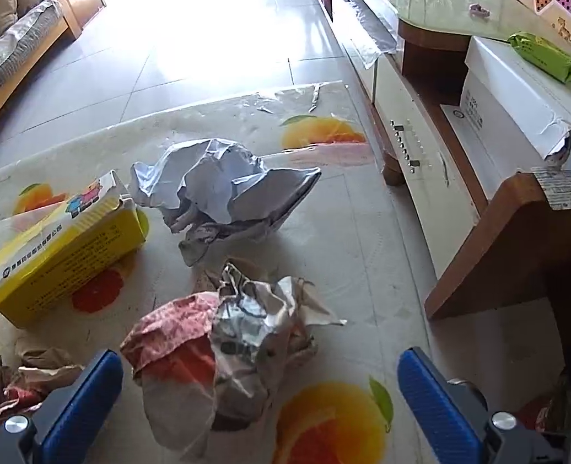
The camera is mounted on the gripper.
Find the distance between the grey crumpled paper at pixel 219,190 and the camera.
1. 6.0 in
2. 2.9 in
1
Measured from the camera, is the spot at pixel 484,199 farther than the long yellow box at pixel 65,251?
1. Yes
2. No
1
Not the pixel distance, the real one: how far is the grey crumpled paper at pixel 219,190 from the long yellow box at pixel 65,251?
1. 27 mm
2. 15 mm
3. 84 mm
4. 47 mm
3
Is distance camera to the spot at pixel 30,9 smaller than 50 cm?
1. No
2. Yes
1
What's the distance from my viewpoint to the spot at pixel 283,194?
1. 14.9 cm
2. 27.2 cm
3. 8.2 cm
1
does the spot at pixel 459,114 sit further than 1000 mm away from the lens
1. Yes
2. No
2
